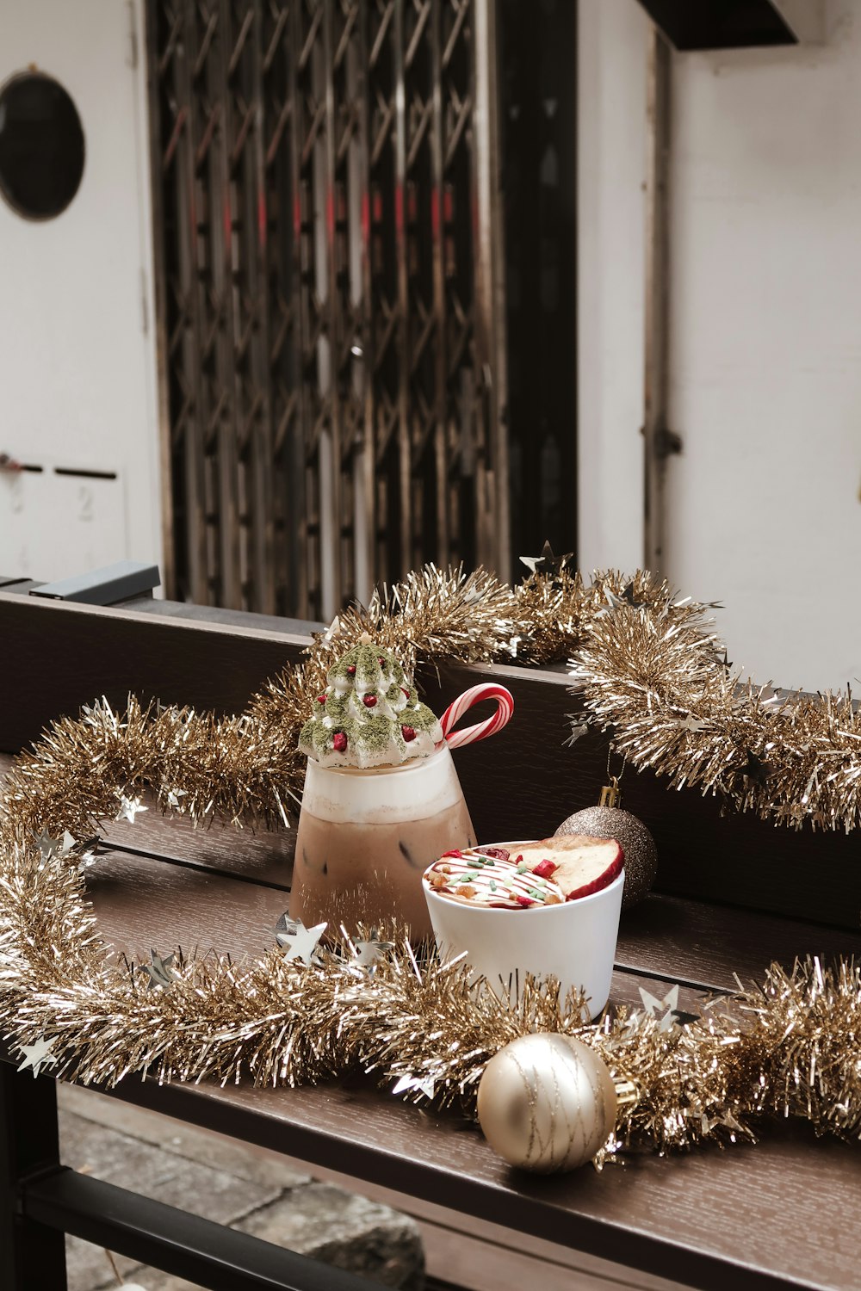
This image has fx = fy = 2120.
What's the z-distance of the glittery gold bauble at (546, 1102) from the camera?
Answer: 91.3 cm
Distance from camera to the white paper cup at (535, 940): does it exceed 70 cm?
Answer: yes
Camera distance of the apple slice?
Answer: 107.1 cm
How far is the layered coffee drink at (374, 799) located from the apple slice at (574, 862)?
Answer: 11.5 cm
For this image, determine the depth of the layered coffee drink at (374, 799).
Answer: 111.5 cm
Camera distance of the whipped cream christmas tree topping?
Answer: 112.4 cm
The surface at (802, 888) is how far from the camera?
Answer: 118.3 cm
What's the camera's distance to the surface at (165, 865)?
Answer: 128.2 cm
